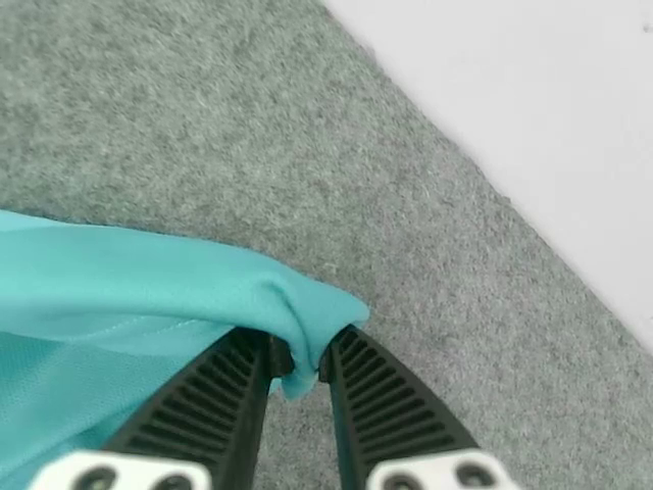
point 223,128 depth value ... 10.2 inches.
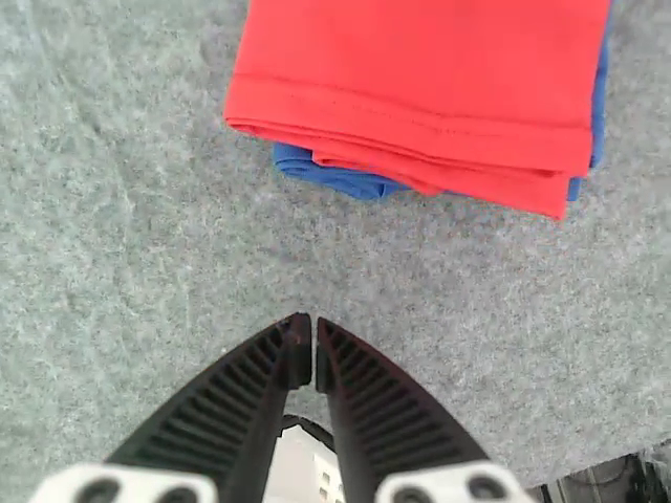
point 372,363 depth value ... 4.4 inches.
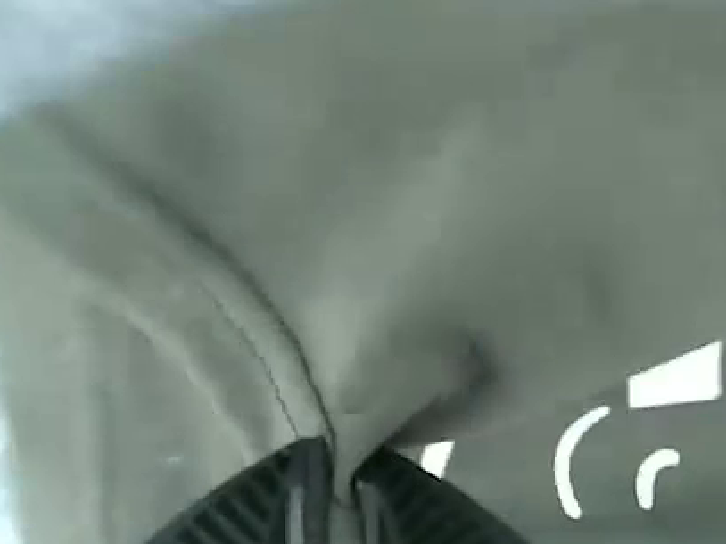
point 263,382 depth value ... 5.5 inches.
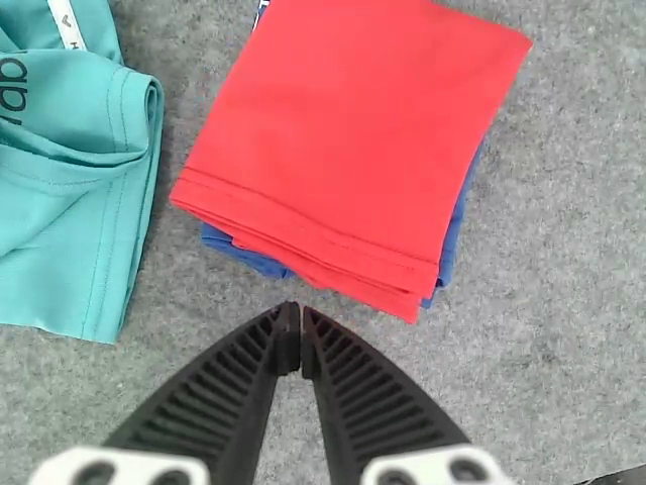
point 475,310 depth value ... 12.0 inches.
